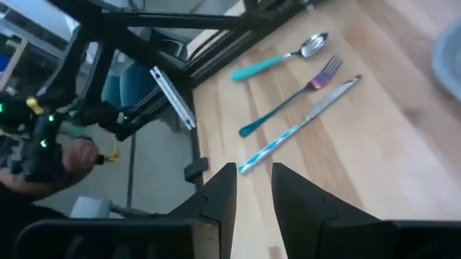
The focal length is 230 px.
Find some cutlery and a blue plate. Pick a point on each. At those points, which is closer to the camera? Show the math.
Cutlery: pixel (322, 78), depth ~ 36.3 cm
Blue plate: pixel (447, 49), depth ~ 25.8 cm
Compare the depths: 25.8 < 36.3
Closer: blue plate
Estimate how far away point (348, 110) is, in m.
0.321
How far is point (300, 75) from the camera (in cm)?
39.1
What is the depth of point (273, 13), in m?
0.463
